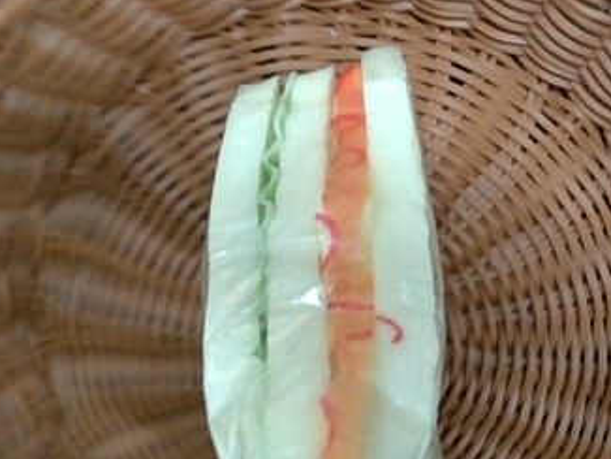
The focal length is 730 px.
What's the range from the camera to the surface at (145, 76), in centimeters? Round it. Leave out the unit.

25

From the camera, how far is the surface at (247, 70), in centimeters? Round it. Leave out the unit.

24

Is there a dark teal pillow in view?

Nope.

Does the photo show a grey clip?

Nope.

